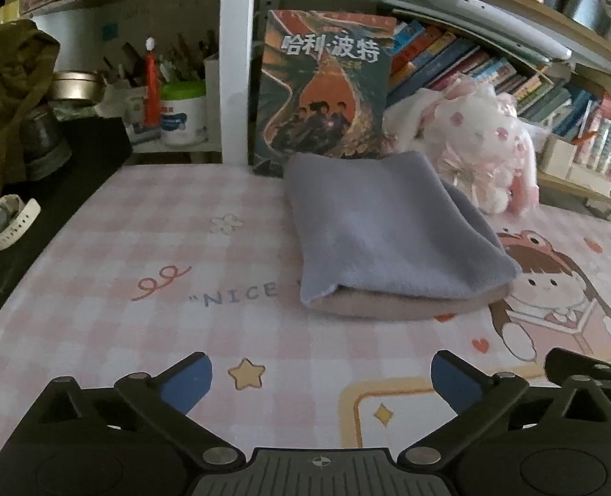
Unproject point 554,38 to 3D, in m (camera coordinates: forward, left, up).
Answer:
(0.416, -0.438, 0.393)

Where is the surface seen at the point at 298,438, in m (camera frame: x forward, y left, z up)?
(0.191, 0.005, -0.117)

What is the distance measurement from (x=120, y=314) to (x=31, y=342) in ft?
0.301

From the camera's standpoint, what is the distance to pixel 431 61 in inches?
18.25

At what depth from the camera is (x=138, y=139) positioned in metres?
0.534

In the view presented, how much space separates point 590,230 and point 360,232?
48.6cm

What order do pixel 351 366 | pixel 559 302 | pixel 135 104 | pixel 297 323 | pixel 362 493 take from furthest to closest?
1. pixel 135 104
2. pixel 559 302
3. pixel 297 323
4. pixel 351 366
5. pixel 362 493

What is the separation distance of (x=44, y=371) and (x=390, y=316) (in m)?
0.287

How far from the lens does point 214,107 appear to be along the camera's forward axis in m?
0.506

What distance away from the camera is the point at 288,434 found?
0.193 meters

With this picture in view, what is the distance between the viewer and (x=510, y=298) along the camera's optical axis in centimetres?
30.3

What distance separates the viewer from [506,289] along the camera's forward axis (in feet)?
0.935

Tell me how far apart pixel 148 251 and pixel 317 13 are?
0.350m

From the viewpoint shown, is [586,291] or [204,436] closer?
[204,436]

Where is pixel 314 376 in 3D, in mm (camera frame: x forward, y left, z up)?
(229, -6, -89)

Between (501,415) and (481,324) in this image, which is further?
(481,324)

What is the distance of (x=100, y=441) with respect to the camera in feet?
0.183

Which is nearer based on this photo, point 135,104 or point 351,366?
point 351,366

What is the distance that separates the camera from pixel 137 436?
0.196ft

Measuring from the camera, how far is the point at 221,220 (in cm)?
37.4

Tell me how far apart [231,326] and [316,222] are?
0.107 m

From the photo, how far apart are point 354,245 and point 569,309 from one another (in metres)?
0.262

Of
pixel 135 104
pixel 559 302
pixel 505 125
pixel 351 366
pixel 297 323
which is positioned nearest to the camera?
pixel 351 366
